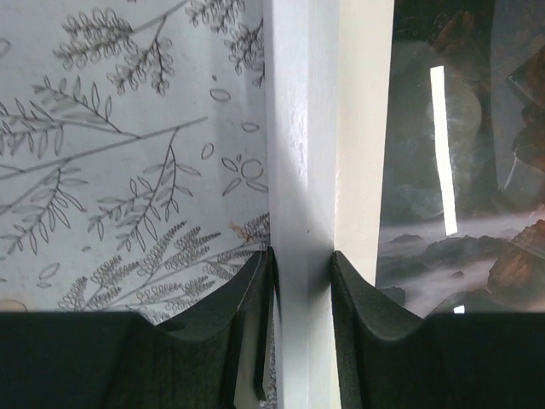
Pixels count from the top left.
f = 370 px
3D dist pixel x=120, y=139 to pixel x=283, y=114:
6 centimeters
pixel x=120, y=139 depth value:
13 centimeters
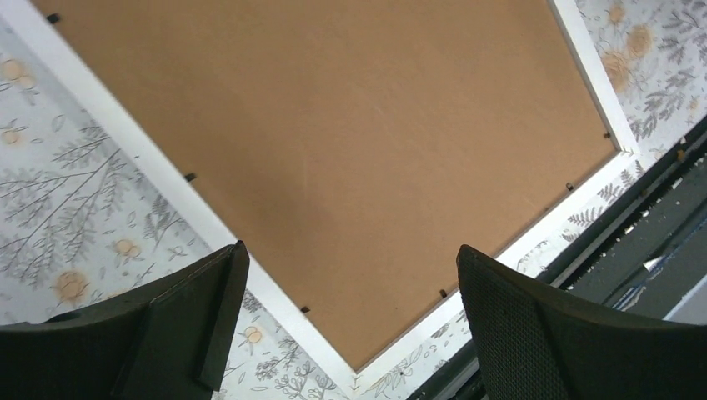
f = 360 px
3D dist pixel x=60, y=282 to pixel x=294, y=302:
17 centimeters
pixel x=147, y=317 depth value:
8 centimeters
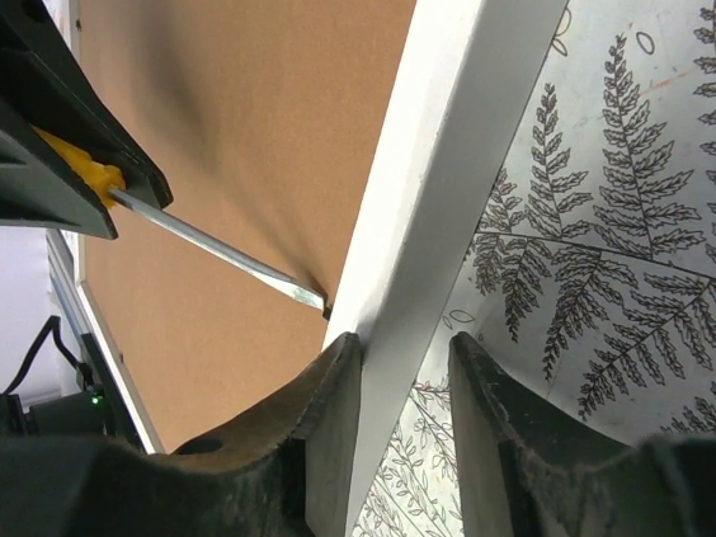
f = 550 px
3D dist pixel x=302, y=466 to pixel x=590, y=210:
8 centimeters
pixel x=677, y=125 depth value:
10 centimeters
